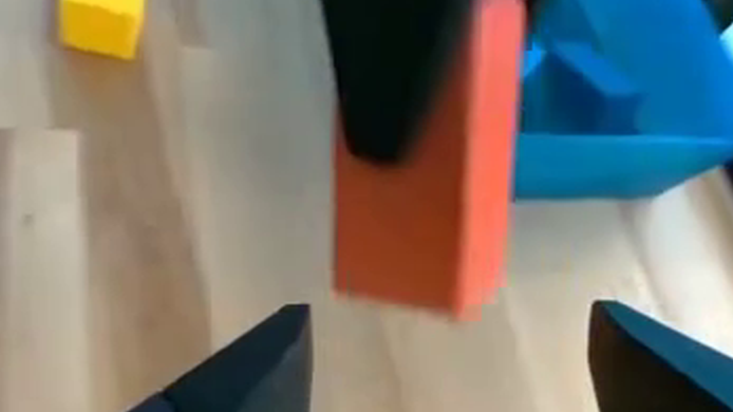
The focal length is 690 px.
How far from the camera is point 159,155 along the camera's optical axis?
0.959 ft

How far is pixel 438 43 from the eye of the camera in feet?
0.409

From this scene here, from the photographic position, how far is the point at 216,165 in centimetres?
29.9

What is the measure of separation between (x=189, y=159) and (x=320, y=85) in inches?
3.14

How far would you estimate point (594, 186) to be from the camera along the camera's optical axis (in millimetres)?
348

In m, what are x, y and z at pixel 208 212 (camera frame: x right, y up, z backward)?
(-0.065, -0.003, -0.287)

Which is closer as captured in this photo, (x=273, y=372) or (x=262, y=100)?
(x=273, y=372)

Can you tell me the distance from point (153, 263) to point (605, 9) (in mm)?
325

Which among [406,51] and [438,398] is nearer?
[406,51]

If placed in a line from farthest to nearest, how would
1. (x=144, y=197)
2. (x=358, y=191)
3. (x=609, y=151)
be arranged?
1. (x=609, y=151)
2. (x=144, y=197)
3. (x=358, y=191)

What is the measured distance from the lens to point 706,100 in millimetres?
366

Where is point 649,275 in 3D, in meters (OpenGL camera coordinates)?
(0.149, -0.037, -0.355)

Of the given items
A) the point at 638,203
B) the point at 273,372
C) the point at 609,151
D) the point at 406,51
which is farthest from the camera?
the point at 638,203

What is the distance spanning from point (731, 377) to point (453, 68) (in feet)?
0.255

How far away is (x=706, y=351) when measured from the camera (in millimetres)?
84

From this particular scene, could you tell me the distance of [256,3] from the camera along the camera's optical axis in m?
0.353

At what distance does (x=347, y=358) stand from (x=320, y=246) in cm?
5.0

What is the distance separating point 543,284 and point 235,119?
0.539 feet

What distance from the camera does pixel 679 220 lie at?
15.07 inches

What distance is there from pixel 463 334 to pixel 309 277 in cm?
7.3

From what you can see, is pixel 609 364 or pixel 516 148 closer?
pixel 609 364

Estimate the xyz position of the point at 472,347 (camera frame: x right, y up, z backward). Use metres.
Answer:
(0.046, -0.062, -0.298)

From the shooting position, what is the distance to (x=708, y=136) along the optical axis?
362 millimetres
